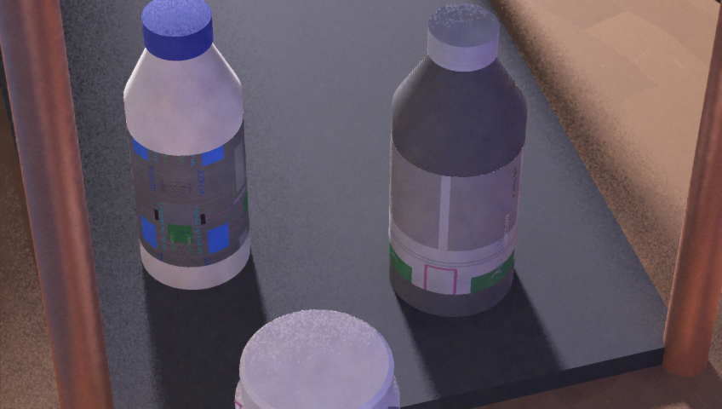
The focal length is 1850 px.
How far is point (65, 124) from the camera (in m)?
0.644
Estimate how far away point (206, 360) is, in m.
0.836
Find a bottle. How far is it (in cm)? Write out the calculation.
Location: (455, 169)
Opposite edges: (390, 158), (522, 161)
Size in the image = √((522 - 390)² + (161 - 158)²) = 132 px
Physical size ≈ 5.8 cm
Depth = focal length · physical size / size in the image = 1850 · 5.8 / 132 = 81.3 cm
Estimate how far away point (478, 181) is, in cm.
79.9
